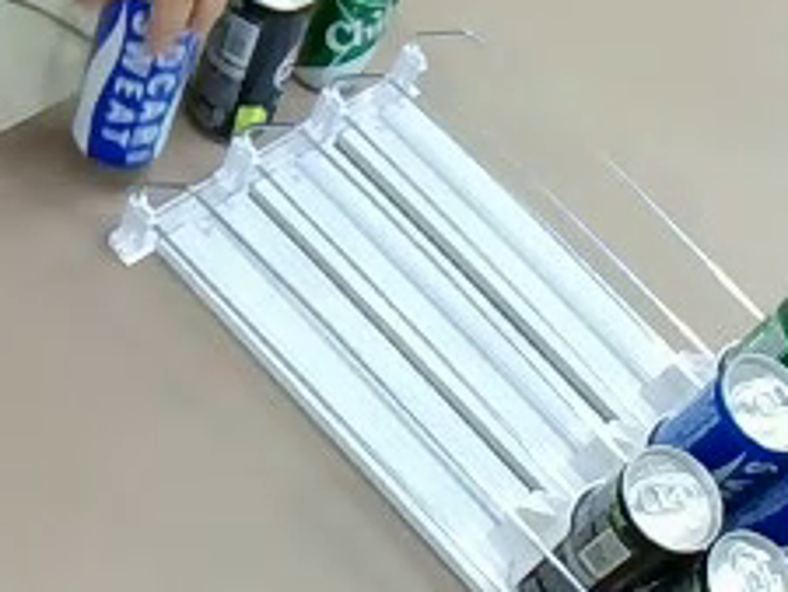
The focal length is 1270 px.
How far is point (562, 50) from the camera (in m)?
0.848
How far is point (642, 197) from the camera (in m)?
0.804
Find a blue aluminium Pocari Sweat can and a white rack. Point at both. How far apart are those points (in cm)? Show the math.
Blue aluminium Pocari Sweat can: pixel (131, 96), depth ~ 62.6 cm
White rack: pixel (457, 327), depth ~ 70.6 cm
Offset in the image plane ~ 20.8 cm
Depth offset = 70.6 - 62.6 = 8.0 cm
Straight-line distance = sqrt(offset in the image plane**2 + depth offset**2) = sqrt(20.8**2 + 8.0**2) = 22.3 cm
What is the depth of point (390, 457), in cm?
65.5
